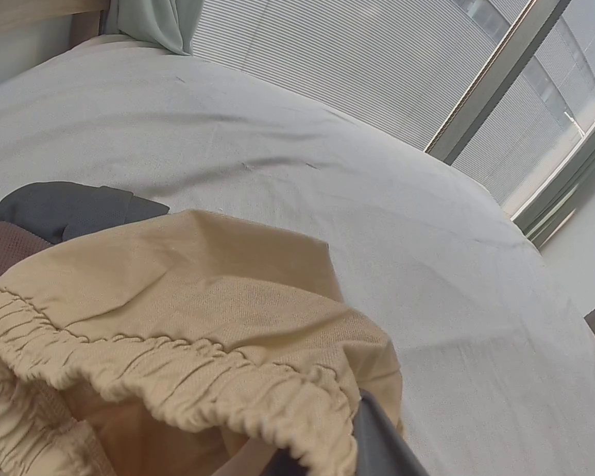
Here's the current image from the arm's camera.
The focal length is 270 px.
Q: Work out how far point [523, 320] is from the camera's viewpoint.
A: ~43.0 centimeters.
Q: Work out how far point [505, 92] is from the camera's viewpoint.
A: ~98.5 centimeters.
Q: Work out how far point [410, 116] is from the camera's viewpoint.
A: ~121.0 centimeters.
